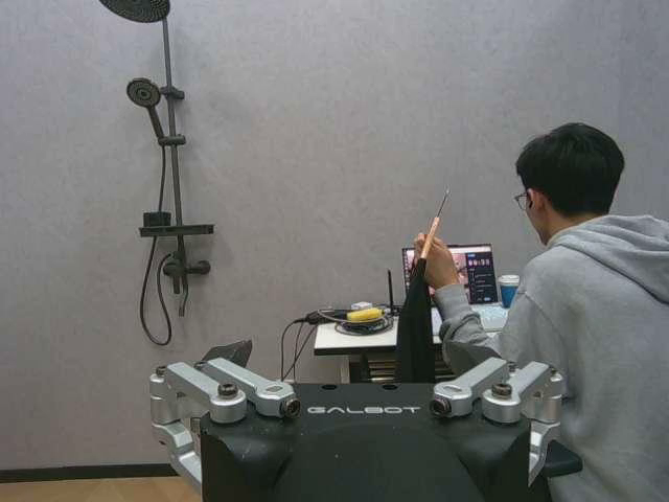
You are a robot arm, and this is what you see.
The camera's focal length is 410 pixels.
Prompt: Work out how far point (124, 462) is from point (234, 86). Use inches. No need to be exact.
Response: About 68 in.

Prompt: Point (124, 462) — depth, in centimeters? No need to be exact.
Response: That's 185 cm.

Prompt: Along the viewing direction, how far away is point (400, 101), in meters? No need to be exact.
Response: Approximately 1.67 m.

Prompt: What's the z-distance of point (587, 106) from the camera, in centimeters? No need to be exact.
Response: The camera is 165 cm from point (587, 106).

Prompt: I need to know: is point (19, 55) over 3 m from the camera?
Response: no

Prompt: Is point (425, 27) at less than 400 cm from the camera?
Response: yes

